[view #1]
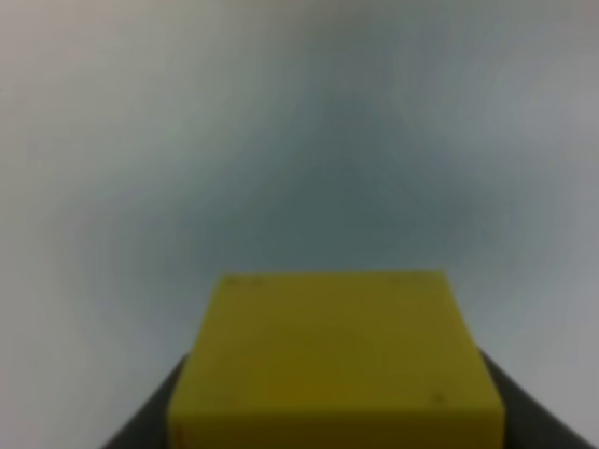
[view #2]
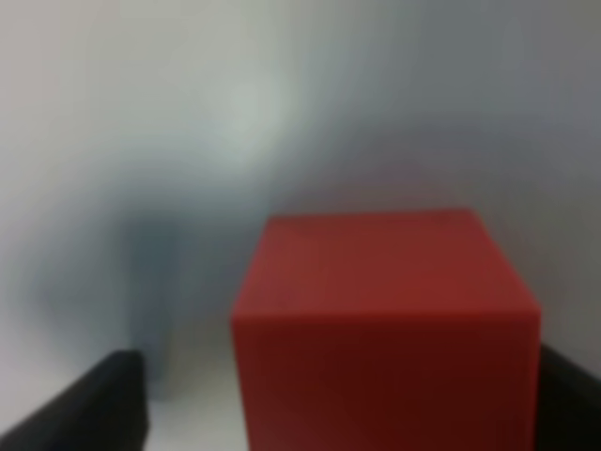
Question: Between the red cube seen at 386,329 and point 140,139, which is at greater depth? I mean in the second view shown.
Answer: point 140,139

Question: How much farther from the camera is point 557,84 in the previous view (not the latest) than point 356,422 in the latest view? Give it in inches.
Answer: 5.4 inches

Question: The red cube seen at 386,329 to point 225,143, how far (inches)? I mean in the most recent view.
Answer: about 2.1 inches

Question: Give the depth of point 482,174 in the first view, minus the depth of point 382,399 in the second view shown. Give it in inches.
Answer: 5.8 inches

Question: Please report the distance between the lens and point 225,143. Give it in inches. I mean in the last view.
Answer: about 4.5 inches

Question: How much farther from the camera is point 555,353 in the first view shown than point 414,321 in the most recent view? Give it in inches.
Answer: 7.6 inches

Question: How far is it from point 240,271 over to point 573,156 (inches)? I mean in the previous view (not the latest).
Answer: about 5.1 inches

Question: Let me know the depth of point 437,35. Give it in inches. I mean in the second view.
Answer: about 4.0 inches

